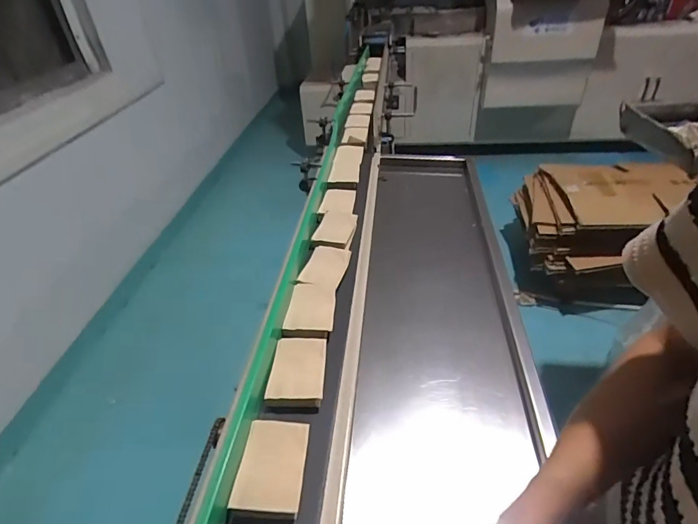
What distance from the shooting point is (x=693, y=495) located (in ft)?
0.819

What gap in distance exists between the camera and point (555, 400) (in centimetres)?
153.9

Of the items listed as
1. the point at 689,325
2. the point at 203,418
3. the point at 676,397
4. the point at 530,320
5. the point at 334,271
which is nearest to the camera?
the point at 689,325

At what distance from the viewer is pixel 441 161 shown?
1.139 meters

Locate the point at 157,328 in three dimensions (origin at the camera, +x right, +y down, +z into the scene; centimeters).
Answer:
(-108.8, 37.9, 237.7)

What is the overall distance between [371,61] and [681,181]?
5.179 feet

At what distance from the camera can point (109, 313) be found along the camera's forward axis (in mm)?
2204

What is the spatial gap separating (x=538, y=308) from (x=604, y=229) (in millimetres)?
428

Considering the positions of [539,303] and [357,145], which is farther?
[539,303]

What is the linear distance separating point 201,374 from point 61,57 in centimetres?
173.6

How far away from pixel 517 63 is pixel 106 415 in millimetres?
2947

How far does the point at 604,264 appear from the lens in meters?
1.693

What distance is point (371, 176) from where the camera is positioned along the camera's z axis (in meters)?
1.110

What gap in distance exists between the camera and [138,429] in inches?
86.59

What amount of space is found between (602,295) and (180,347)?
7.315 feet

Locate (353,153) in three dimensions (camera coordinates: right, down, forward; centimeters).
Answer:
(1.2, -31.6, 122.0)

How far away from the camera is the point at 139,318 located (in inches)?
91.95

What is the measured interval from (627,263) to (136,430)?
245.2 centimetres

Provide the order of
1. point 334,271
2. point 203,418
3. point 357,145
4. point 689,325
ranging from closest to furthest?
point 689,325
point 334,271
point 357,145
point 203,418

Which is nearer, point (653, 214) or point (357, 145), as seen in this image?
point (357, 145)

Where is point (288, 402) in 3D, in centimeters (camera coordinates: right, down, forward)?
(-8.1, 18.7, 55.7)

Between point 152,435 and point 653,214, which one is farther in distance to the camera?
point 152,435

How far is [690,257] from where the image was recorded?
11.93 inches
